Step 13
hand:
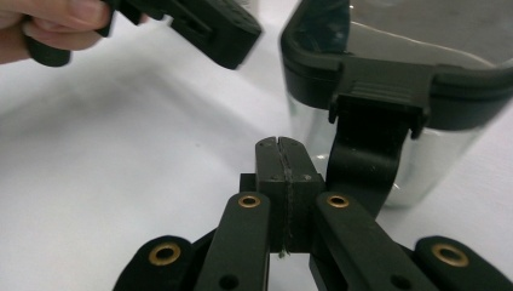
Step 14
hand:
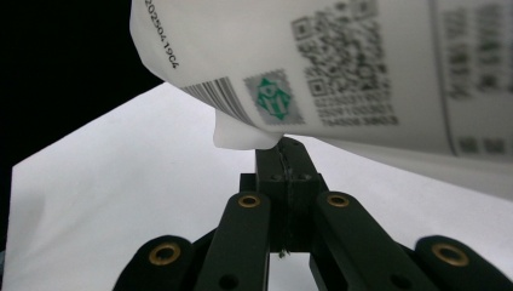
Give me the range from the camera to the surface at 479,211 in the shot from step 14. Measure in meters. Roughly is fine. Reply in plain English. 0.15 meters from the camera.
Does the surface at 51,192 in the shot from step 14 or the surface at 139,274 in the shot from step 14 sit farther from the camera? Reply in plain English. The surface at 51,192 in the shot from step 14 is the farther one.
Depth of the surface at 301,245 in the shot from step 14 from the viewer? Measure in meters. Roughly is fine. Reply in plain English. The camera is 0.09 meters from the surface at 301,245 in the shot from step 14.
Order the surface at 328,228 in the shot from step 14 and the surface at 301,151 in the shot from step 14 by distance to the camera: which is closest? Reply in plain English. The surface at 328,228 in the shot from step 14 sits closer.
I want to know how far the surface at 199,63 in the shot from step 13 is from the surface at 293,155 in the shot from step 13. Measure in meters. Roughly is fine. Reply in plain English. Just about 0.17 meters.
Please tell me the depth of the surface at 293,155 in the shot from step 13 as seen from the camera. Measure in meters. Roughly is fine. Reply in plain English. Roughly 0.09 meters.
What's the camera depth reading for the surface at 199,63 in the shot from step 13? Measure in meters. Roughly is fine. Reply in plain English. I'd estimate 0.23 meters.
